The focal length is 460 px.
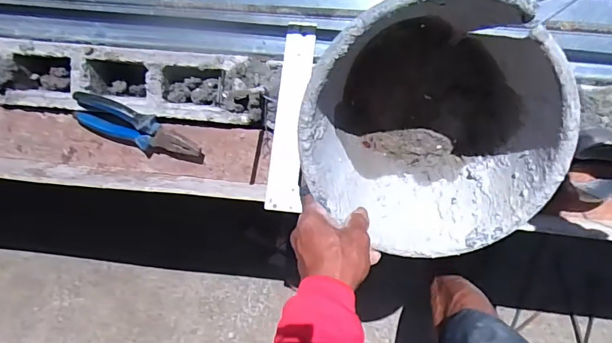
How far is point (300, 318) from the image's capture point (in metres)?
0.389

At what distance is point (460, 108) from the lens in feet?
1.897

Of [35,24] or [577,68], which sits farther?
[35,24]

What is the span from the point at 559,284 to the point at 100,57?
1.057m

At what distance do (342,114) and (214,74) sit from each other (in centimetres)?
19.9

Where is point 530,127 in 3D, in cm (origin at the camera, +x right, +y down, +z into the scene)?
(24.2, -4.7, 48.0)

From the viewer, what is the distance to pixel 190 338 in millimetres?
1210

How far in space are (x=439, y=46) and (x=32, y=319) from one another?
1.231 metres

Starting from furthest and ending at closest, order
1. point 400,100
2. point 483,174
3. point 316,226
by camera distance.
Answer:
point 400,100, point 483,174, point 316,226

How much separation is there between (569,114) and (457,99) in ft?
0.603

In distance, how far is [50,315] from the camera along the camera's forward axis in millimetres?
1262

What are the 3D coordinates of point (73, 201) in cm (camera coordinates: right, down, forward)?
(-59.7, 7.5, 120.1)

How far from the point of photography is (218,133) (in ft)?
2.199

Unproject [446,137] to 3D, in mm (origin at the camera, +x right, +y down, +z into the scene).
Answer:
(187, -46, 596)

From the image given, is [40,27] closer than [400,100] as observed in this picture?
No

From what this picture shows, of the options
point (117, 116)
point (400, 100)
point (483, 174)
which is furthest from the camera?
point (117, 116)

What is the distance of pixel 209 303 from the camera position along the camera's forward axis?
118.3cm

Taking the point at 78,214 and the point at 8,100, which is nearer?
the point at 8,100

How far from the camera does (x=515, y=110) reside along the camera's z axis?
512 mm

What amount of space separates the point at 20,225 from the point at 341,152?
3.609 ft

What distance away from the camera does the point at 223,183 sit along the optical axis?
673mm

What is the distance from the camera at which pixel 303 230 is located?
45.0 centimetres

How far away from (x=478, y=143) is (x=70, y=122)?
58.7cm
